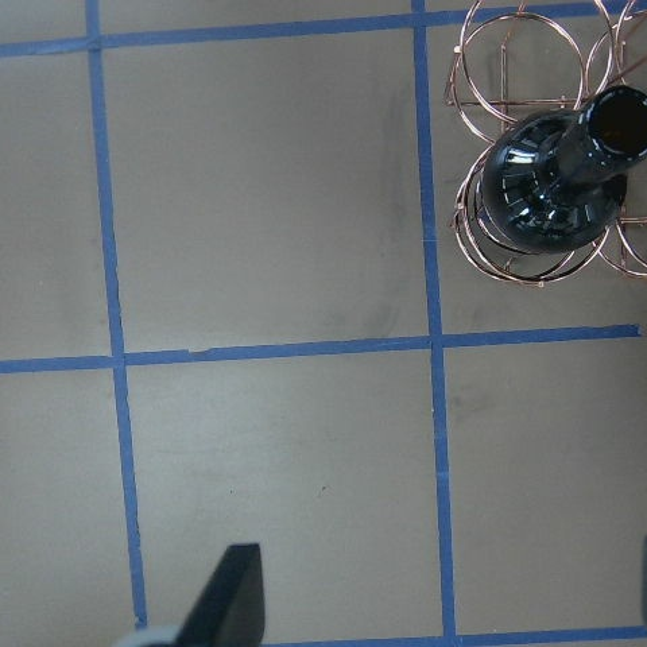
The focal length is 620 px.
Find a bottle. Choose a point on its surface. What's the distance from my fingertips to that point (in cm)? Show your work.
Where the fingertips would meet: at (449, 553), depth: about 16.0 cm
Bottle: at (553, 181), depth: about 27.5 cm
Ahead = object depth - fingertip depth = 27.5 - 16.0 = 11.5 cm
Right of the fingertips: about 5.4 cm
Down from the fingertips: about -12.1 cm
Distance = sqrt(ahead^2 + right^2 + down^2) = sqrt(11.5^2 + 5.4^2 + (-12.1)^2) = 17.5 cm
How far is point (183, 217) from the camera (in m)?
0.47
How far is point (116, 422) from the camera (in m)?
0.48
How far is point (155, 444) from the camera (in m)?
0.48
